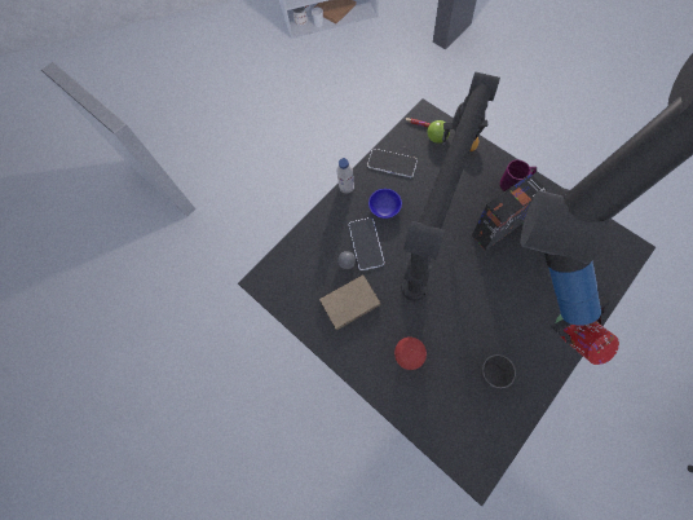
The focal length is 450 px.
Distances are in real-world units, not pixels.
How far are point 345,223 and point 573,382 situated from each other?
4.613 feet

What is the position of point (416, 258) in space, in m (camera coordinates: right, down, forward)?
(0.135, -0.004, 0.857)

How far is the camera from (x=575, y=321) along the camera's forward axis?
2.752ft

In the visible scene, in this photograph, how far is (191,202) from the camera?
2514mm

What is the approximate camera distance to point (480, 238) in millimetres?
1307

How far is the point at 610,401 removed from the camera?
2013mm

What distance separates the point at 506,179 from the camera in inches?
52.78

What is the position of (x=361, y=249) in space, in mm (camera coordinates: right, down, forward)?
(46, -33, 1346)

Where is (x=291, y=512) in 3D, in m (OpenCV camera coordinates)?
(-0.229, 1.062, 1.953)

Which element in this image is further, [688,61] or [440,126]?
[440,126]

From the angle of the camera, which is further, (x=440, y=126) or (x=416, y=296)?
(x=440, y=126)

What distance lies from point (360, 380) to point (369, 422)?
92.8cm

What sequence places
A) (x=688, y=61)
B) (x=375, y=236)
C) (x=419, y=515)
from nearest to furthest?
1. (x=688, y=61)
2. (x=375, y=236)
3. (x=419, y=515)

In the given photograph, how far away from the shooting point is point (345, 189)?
1.402 meters

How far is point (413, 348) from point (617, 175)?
2.147 ft

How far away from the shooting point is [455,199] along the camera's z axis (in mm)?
1392

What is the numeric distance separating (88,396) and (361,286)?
163.2 cm

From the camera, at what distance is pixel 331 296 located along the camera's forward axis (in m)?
1.284

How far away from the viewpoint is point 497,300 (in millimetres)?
1272

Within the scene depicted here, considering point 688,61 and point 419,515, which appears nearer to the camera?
point 688,61

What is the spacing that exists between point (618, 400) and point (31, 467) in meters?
2.634

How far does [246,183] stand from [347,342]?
5.059ft

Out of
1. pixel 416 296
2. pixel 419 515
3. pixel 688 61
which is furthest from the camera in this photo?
pixel 419 515
